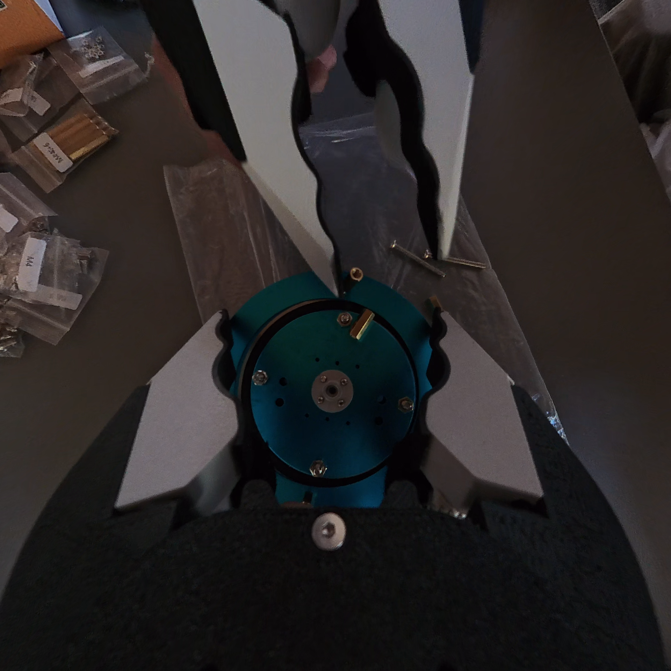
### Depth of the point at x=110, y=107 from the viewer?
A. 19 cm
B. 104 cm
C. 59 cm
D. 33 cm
A. 19 cm

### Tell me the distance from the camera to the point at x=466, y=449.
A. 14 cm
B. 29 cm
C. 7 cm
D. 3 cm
C. 7 cm

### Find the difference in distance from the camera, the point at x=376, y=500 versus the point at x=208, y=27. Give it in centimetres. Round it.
5 cm

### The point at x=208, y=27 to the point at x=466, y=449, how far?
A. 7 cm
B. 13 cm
B. 13 cm

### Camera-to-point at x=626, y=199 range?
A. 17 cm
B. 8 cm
A. 17 cm

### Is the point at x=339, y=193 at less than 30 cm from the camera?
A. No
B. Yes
B. Yes

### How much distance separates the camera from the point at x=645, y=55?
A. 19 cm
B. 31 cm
B. 31 cm

